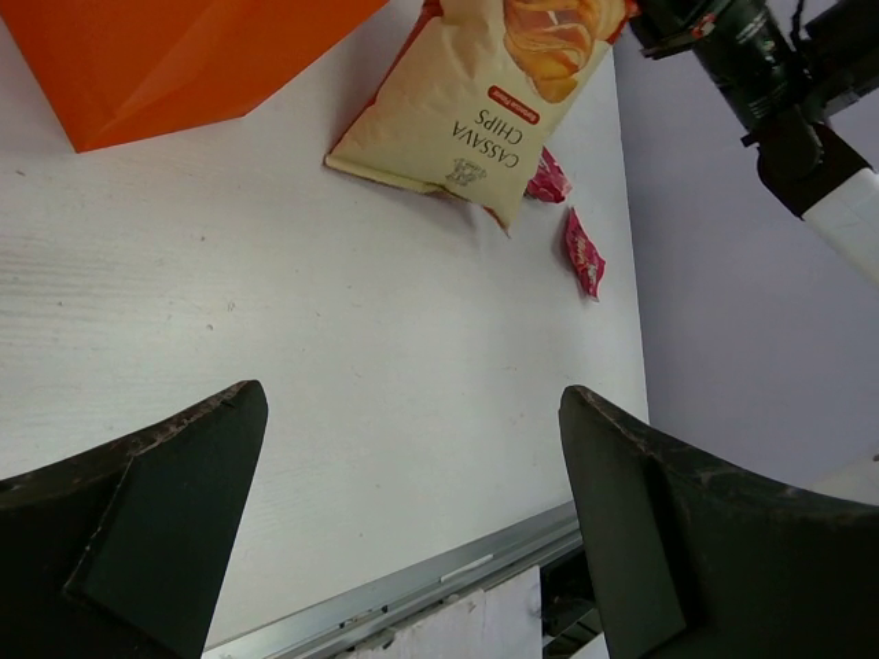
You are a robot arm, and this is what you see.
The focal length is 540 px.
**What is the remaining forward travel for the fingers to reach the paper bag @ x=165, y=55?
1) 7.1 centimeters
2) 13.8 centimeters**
2

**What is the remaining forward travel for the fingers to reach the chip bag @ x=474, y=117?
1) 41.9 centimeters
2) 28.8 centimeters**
2

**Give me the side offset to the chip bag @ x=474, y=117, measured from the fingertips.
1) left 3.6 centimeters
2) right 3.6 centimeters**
2

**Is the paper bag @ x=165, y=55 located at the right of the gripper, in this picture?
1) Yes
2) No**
2

